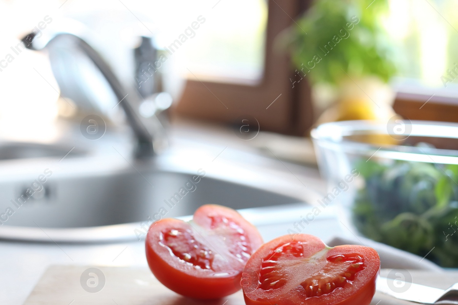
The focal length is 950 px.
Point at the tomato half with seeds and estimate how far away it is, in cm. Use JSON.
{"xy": [309, 282], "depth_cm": 59.4}
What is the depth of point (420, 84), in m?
1.108
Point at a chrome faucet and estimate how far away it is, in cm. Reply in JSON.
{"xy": [126, 100], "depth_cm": 105.5}
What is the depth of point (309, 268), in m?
0.604
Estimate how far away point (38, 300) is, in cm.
64.1
